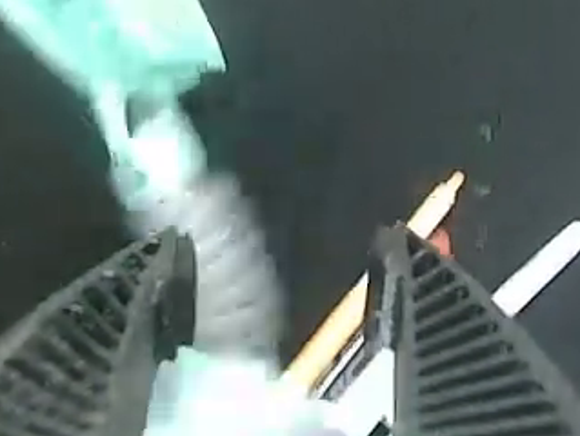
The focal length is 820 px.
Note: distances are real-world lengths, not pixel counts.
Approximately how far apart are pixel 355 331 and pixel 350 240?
0.126ft

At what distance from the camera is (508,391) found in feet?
0.33

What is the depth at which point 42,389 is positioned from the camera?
0.312 feet

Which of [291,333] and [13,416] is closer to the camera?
[13,416]

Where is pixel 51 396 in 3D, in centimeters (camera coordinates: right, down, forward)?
(-2.7, 2.0, 9.4)

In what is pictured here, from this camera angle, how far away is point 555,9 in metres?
0.44

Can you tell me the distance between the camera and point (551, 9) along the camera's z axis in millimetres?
436

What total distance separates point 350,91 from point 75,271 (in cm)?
15.0

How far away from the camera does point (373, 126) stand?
382mm

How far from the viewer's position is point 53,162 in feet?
1.07

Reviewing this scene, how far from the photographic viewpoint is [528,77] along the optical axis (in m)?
0.42

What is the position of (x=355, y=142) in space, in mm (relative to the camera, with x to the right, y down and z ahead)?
(30, -34, 376)

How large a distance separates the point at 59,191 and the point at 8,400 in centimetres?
24.2

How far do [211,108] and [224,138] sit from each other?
0.01 m

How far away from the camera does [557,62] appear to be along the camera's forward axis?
42.8cm

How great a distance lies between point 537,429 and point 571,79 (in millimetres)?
368

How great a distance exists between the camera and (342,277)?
358 mm

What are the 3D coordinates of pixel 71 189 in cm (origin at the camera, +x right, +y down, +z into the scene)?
(-8.7, -1.1, 32.7)

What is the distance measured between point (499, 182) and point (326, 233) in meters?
0.10

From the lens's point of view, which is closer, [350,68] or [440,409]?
[440,409]
